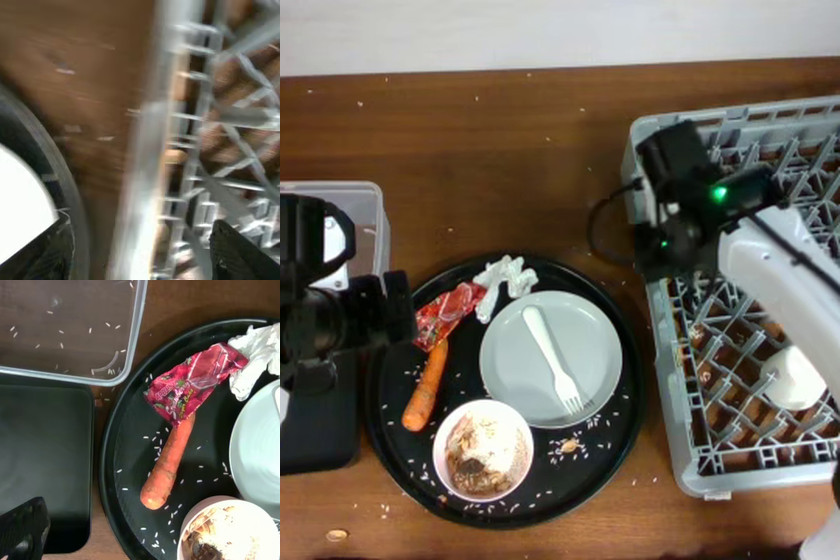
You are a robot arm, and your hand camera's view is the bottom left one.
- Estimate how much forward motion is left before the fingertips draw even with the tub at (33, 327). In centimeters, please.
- 23.5 cm
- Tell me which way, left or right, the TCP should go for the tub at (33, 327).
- Left
